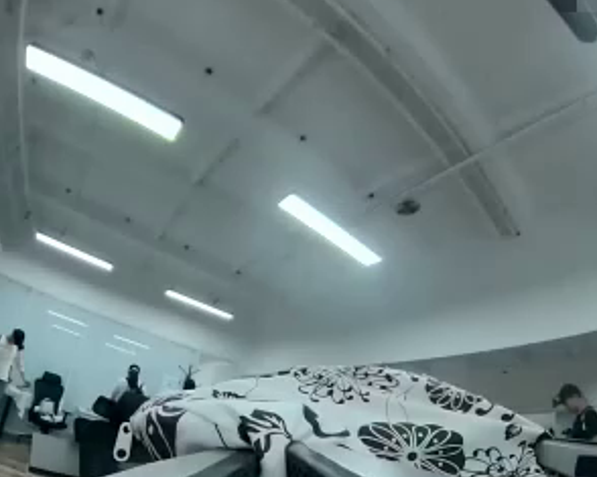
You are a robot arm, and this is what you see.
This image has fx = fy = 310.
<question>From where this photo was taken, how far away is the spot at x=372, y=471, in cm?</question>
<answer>7.4</answer>
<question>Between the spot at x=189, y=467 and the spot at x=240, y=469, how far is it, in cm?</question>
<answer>1.6</answer>
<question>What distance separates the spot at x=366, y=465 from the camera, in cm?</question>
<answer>7.8</answer>
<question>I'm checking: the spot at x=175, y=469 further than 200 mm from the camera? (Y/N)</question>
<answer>N</answer>
